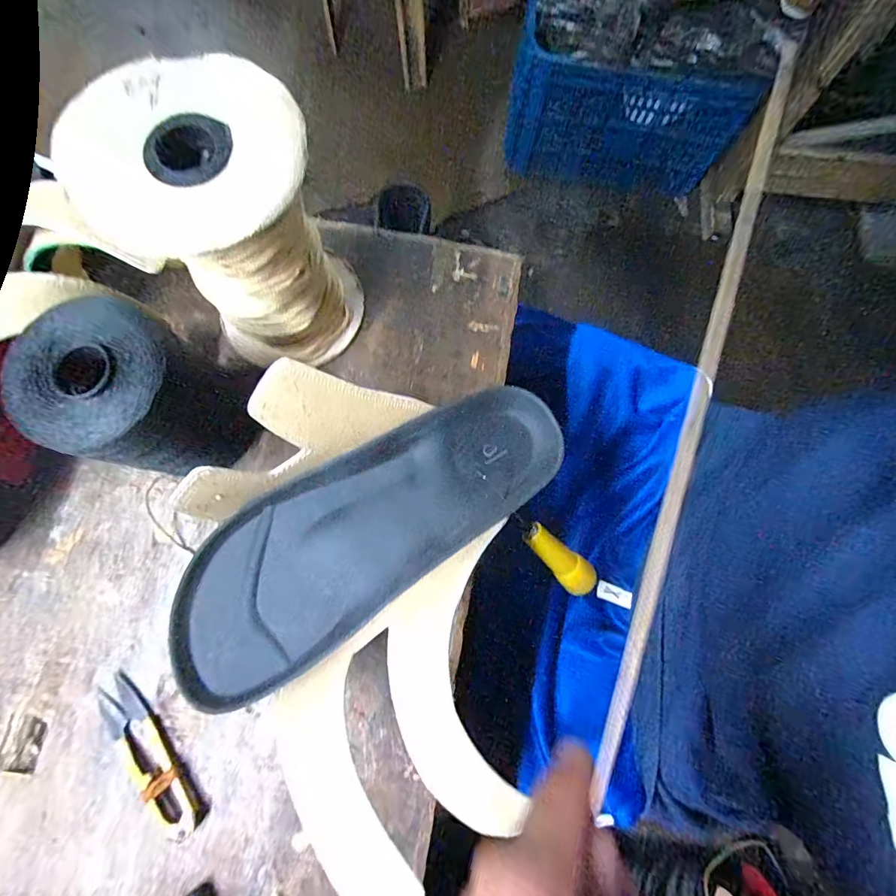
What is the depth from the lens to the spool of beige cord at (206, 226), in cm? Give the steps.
Edge pixels: (76, 94), (358, 332)
True size across the view ≈ 21.8 cm
Size in the image = √((358 - 76)² + (332 - 94)²) = 369 px
Focal length ≈ 430 px
Distance = focal length · true size / size in the image = 430 · 21.8 / 369 = 25.4 cm
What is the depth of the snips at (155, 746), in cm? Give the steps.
Edge pixels: (103, 678), (192, 833)
True size across the view ≈ 10.9 cm
Size in the image = √((192 - 103)² + (833 - 678)²) = 179 px
Distance = focal length · true size / size in the image = 430 · 10.9 / 179 = 26.2 cm
